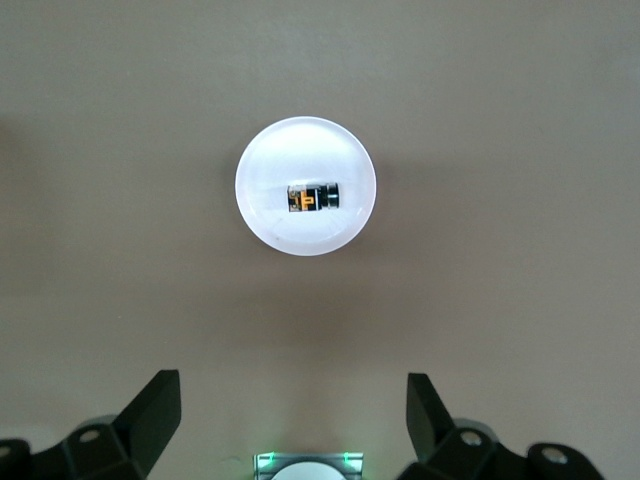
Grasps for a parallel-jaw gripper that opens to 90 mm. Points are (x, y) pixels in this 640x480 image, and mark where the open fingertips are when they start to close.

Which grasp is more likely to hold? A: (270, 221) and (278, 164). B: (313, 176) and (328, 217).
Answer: B

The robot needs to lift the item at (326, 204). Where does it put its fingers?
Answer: [[312, 177], [314, 215]]

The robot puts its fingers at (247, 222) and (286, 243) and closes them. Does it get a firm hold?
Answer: No

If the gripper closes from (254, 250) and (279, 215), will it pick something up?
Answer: Yes

